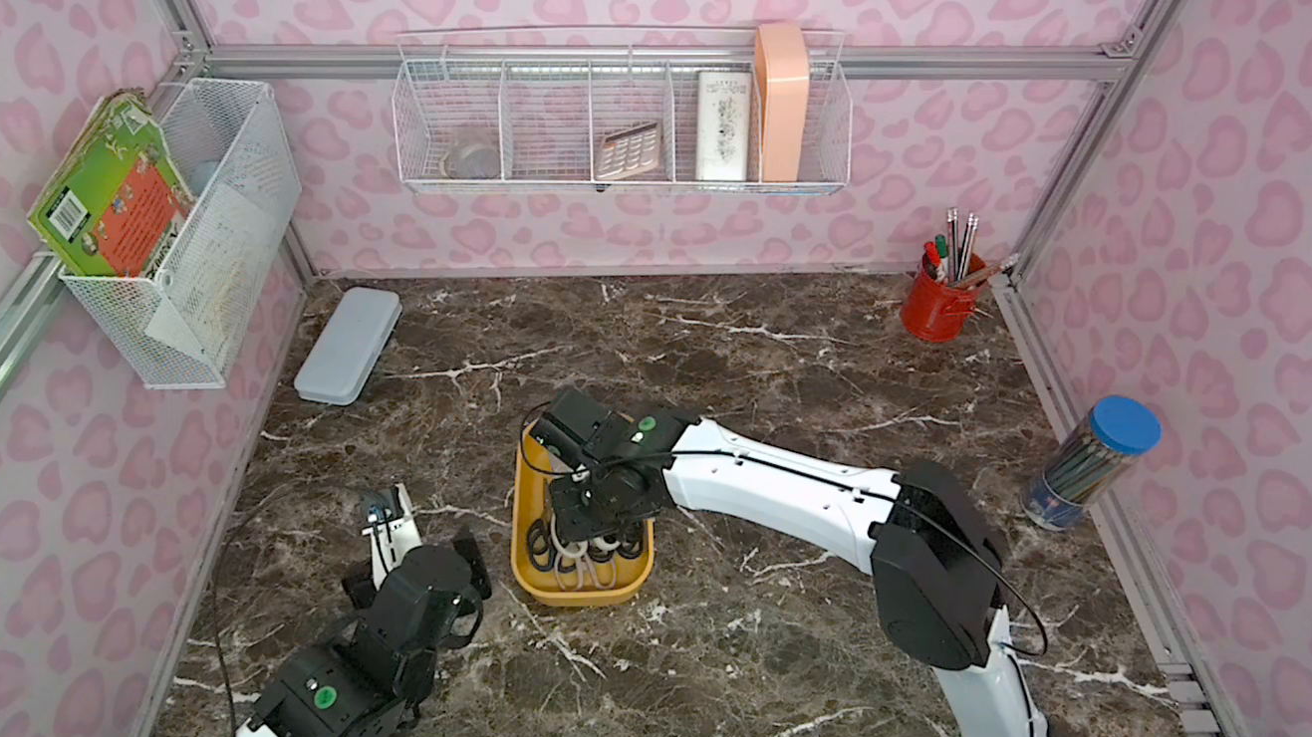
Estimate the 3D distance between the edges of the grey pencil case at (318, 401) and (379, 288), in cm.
21.3
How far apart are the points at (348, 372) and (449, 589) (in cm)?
58.1
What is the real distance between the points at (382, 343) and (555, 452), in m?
0.535
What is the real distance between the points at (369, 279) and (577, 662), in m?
0.709
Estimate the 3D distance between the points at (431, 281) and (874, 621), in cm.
82.6
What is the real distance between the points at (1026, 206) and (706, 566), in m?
0.767
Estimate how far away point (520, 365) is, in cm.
112.2
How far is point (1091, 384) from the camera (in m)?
1.106
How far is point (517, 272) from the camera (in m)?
1.259
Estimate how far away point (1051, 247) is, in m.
1.198
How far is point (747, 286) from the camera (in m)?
1.223
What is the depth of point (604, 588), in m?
0.871
